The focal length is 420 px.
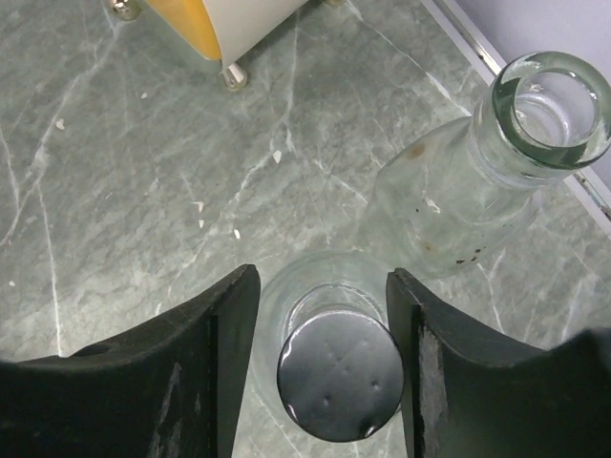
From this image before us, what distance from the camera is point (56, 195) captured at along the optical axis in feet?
1.213

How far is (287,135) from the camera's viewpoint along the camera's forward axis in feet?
1.199

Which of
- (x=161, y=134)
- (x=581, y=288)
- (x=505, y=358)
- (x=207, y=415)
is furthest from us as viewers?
(x=161, y=134)

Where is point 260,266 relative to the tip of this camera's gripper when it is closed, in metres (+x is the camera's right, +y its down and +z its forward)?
(-0.043, 0.013, 0.198)

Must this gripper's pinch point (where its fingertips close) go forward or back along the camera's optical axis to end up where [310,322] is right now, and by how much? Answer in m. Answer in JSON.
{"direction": "back", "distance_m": 0.043}

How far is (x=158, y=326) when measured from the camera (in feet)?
0.310

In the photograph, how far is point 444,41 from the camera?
0.372 m

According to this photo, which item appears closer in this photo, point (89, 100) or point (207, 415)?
point (207, 415)

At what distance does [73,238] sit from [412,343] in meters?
0.340

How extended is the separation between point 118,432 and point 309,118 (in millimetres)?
330

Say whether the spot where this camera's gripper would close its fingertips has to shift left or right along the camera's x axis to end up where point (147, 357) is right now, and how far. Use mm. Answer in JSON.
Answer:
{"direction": "left", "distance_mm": 34}

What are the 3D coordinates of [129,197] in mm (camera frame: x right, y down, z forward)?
(-149, -27, 365)

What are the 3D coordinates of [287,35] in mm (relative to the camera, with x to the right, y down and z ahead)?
(-16, -179, 383)

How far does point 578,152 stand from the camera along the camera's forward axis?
86 mm

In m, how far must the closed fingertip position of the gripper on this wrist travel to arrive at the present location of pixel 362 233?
0.201

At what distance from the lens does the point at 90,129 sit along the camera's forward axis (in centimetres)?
37.9

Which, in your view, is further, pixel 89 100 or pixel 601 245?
pixel 89 100

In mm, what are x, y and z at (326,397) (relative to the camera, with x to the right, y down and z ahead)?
(5, 42, 104)

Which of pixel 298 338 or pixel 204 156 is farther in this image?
pixel 204 156

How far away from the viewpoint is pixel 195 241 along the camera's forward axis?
0.354 metres

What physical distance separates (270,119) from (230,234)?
0.107 m

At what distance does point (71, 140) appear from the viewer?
1.239 ft

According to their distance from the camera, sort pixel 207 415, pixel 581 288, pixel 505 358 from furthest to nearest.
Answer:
pixel 581 288 → pixel 207 415 → pixel 505 358

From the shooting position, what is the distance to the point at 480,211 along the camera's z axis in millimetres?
119

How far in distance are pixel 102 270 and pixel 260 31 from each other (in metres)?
0.228

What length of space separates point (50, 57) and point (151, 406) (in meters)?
0.425

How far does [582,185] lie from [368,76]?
21.8 centimetres
